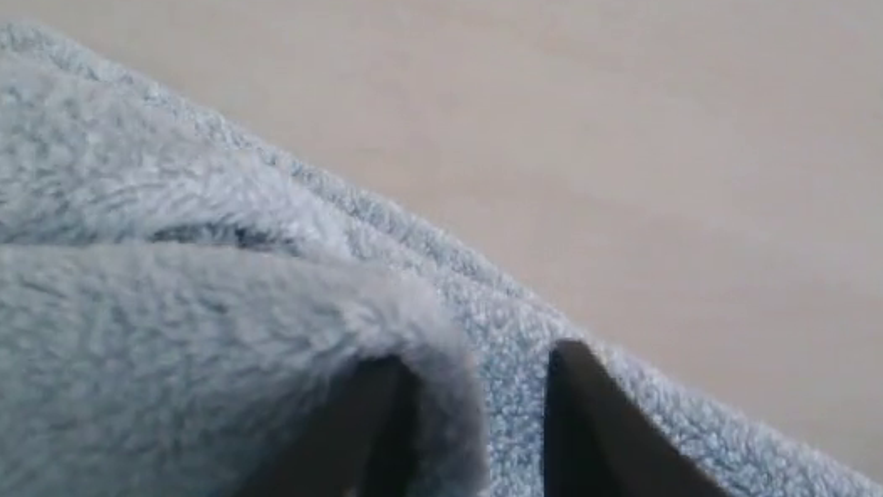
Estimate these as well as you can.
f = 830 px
Lining the jaws up with the towel seen at (172,284) requires a translation of 4.4 centimetres left and 1.8 centimetres up.
The distance between the camera and the towel seen at (172,284) comes out to 11.7 centimetres.
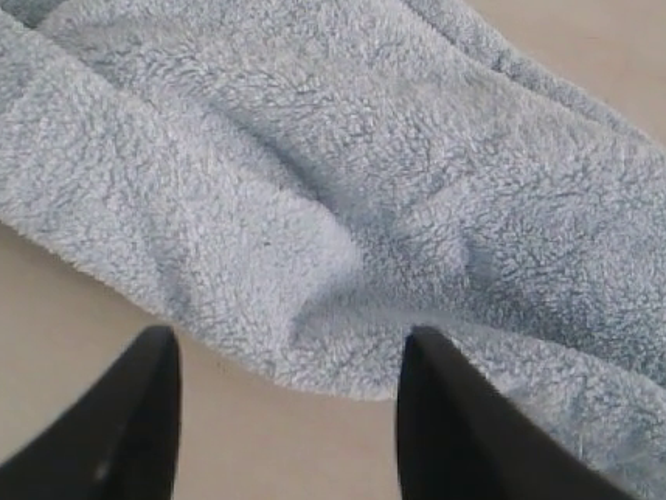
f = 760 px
Lining the jaws up with the towel seen at (272,134) requires a translation of 0.6 centimetres left and 0.4 centimetres up.
The distance between the camera and the towel seen at (272,134) comes out to 23.4 centimetres.
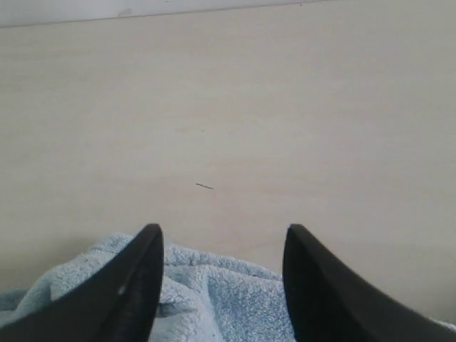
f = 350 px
Lining the jaws up with the towel seen at (217,298) requires a translation of 0.6 centimetres left and 13.1 centimetres down.
The distance between the camera and the towel seen at (217,298) comes out to 28.0 centimetres.
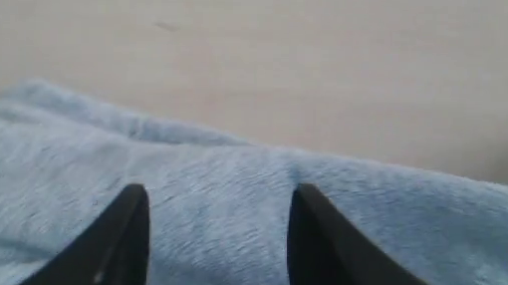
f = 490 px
The distance between the camera and the towel seen at (9,178) comes out to 24.8 centimetres.
